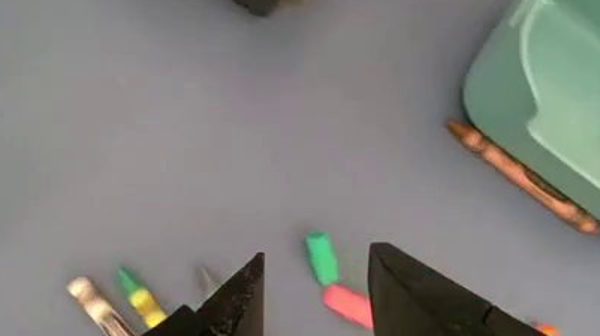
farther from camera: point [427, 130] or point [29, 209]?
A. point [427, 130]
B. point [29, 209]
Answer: A. point [427, 130]
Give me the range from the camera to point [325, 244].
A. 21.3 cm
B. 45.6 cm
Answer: A. 21.3 cm
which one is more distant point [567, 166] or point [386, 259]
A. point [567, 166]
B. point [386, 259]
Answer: A. point [567, 166]
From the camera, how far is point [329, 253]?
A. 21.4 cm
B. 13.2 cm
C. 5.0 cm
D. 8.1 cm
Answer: A. 21.4 cm
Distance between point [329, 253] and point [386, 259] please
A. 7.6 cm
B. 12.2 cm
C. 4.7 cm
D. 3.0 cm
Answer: B. 12.2 cm
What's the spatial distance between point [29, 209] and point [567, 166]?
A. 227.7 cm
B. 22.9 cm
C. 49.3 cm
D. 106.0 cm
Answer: B. 22.9 cm
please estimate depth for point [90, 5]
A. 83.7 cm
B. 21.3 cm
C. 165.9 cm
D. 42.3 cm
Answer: B. 21.3 cm
